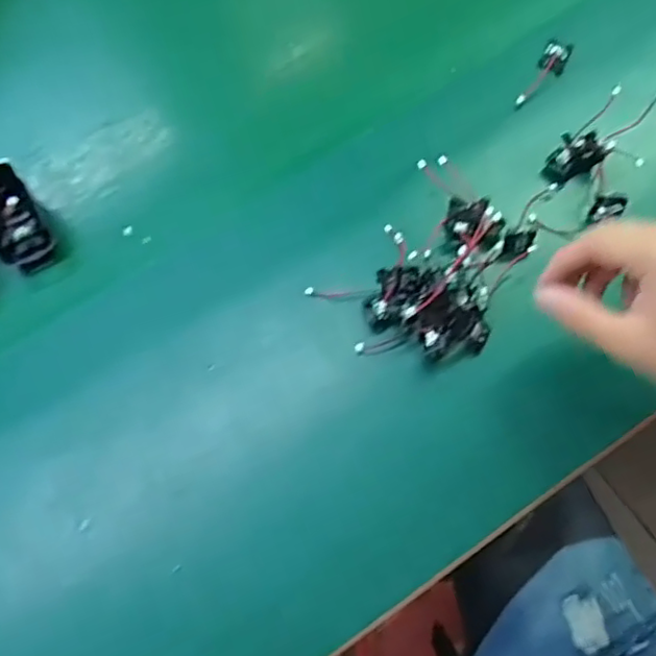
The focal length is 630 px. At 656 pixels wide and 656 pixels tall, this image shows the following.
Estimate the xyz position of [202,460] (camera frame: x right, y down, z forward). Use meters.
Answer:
(-0.084, 0.092, 0.434)

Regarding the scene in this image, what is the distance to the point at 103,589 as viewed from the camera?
41.6 centimetres

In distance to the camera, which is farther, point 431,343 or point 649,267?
point 431,343

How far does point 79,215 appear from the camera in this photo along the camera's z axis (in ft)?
1.682

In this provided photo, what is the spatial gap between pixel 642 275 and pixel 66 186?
16.58 inches

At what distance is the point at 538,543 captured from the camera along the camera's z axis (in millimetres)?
479

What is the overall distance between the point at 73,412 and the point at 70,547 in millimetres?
91

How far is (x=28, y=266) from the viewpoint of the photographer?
50.0cm

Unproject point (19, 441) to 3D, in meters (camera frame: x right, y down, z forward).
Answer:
(-0.207, 0.080, 0.446)

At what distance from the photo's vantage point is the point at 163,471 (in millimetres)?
433

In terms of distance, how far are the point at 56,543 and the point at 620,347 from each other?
1.224ft

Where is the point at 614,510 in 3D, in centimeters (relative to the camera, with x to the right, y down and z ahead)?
(52.7, 33.6, 108.5)

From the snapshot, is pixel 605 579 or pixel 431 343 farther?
pixel 605 579

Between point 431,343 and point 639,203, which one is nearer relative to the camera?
point 431,343

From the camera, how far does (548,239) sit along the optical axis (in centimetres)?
44.9

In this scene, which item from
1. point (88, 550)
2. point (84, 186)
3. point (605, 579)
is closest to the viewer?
point (88, 550)

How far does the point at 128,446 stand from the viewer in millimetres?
438

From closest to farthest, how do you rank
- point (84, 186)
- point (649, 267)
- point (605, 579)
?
1. point (649, 267)
2. point (605, 579)
3. point (84, 186)

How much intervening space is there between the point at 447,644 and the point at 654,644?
0.543ft

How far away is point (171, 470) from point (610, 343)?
0.293m

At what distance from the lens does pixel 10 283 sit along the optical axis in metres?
0.500

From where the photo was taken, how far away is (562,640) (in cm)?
44.4

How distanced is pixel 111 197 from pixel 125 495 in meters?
0.229
